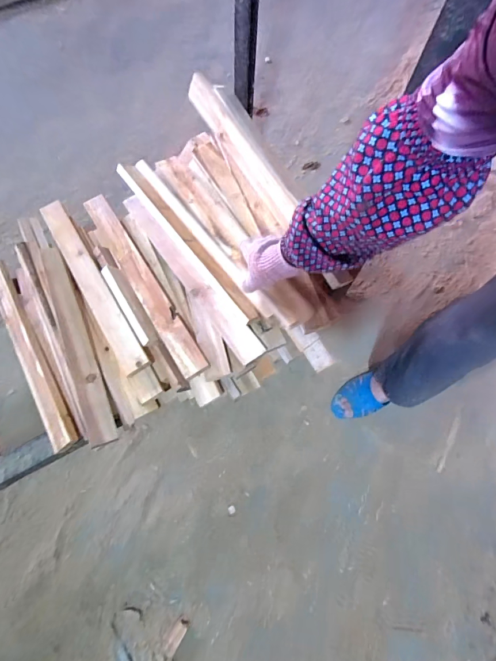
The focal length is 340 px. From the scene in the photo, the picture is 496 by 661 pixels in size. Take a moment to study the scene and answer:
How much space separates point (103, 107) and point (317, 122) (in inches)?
30.16

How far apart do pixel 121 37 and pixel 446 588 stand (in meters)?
2.04

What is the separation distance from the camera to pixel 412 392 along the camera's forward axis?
0.70 meters

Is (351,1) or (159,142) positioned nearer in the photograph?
(159,142)

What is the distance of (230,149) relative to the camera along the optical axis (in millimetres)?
688

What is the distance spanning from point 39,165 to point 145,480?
1.03 metres

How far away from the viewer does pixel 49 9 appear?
1.41m

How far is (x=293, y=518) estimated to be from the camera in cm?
77.5

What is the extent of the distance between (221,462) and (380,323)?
0.56 metres

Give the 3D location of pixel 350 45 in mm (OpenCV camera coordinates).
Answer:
(425, -1188, 1425)

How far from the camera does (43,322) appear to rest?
2.402ft

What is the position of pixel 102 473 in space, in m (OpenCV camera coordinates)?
(-0.338, 0.331, 0.794)

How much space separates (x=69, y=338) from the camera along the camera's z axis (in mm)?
673

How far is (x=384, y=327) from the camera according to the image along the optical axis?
3.123 feet

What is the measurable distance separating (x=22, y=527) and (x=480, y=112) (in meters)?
1.00

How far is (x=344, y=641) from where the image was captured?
682 mm

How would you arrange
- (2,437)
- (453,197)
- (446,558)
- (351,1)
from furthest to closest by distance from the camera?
(351,1)
(2,437)
(446,558)
(453,197)

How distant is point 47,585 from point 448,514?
2.910 feet

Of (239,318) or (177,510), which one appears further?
(177,510)

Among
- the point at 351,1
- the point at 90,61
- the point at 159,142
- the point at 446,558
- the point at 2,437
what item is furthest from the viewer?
the point at 351,1

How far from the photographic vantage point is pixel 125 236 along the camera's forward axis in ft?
2.42

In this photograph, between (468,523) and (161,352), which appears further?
(468,523)

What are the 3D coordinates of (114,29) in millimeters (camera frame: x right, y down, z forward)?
(-540, -1215, 1382)
